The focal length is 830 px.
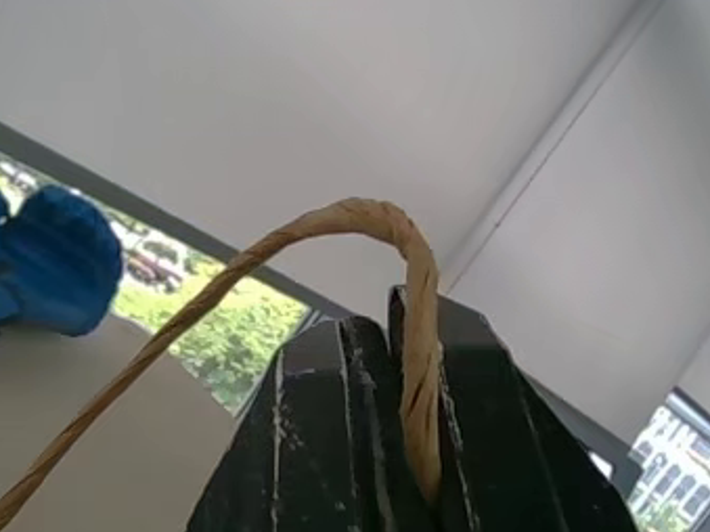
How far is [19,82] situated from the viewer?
86.7 centimetres

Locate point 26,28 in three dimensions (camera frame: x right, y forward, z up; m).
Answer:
(-0.340, 0.841, 0.247)

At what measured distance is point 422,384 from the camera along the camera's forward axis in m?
0.068

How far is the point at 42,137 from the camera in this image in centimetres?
91.6

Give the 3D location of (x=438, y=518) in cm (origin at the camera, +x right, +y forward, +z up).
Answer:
(0.6, 6.1, -1.8)

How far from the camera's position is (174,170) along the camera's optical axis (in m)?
1.067

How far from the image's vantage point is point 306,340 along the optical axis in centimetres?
8.0

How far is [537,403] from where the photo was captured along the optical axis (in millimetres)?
69

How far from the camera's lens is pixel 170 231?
1.115 m

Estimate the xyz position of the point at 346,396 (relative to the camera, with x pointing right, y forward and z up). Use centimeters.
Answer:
(-0.1, 7.1, -1.1)

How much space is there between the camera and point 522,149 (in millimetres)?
1611

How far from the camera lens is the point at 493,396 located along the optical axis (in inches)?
2.71
